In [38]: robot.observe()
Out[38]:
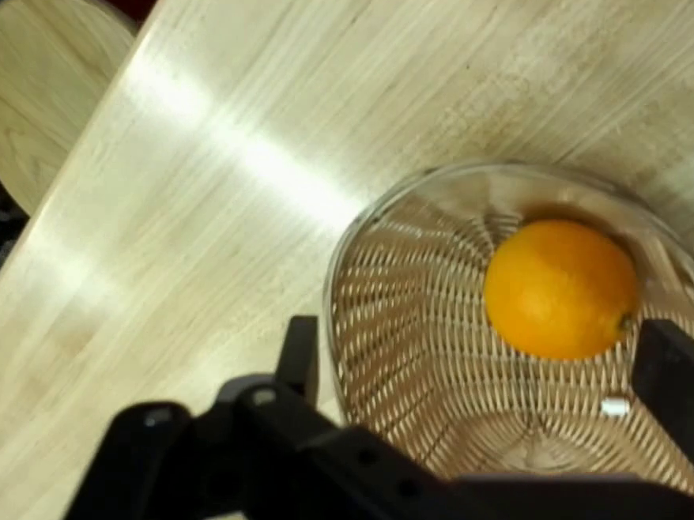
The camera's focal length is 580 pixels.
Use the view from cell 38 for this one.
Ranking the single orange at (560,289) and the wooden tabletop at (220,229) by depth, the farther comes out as the wooden tabletop.
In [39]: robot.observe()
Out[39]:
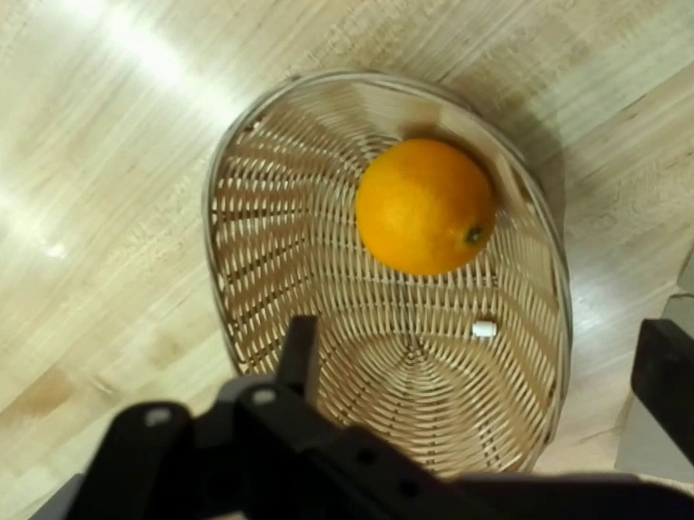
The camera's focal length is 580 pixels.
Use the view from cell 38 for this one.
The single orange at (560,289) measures 5.6 cm across.
